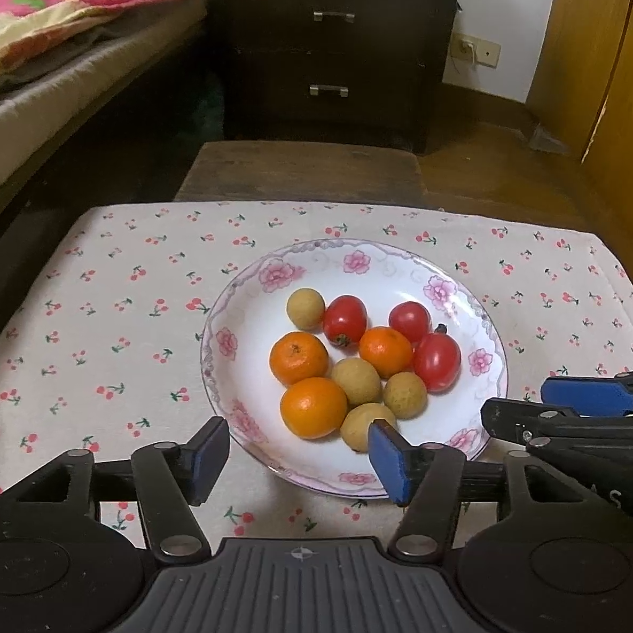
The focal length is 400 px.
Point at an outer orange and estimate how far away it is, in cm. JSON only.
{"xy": [312, 407], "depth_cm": 20.5}
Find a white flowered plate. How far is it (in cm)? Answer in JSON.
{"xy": [247, 320], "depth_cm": 25.9}
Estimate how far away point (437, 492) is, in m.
0.079
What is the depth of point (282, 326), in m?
0.269
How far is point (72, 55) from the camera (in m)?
0.319
